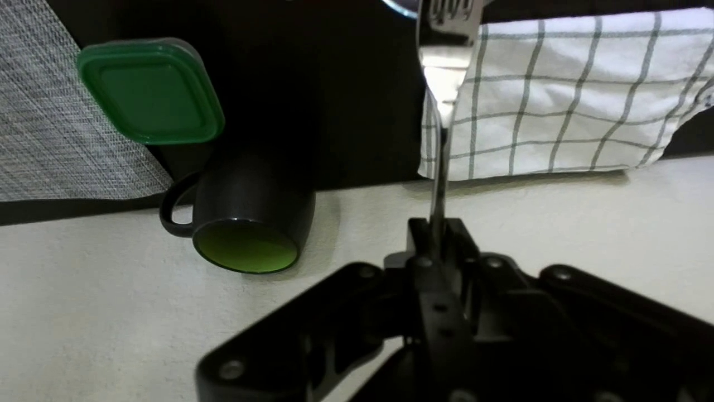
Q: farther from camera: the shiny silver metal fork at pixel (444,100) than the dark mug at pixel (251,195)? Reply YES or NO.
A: NO
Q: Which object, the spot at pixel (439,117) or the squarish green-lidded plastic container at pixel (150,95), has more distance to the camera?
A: The squarish green-lidded plastic container at pixel (150,95) is the farther one.
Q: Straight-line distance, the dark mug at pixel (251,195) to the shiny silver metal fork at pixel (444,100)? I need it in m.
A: Just about 0.200 meters.
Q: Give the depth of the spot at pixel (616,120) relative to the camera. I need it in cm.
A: 33.0 centimeters, roughly.
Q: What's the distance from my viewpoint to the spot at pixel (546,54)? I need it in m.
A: Maybe 0.299 meters.
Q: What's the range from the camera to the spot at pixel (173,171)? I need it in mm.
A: Approximately 430 millimeters.
